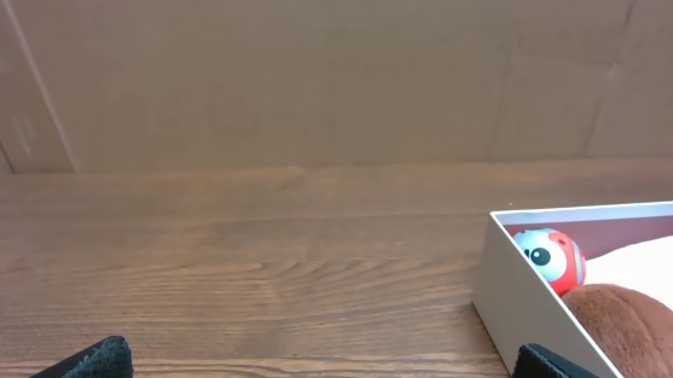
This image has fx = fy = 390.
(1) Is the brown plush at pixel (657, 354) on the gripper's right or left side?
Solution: right
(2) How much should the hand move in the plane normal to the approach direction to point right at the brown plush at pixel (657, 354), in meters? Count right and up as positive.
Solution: 0.167, -0.075
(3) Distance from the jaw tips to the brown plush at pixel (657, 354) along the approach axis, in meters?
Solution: 0.074
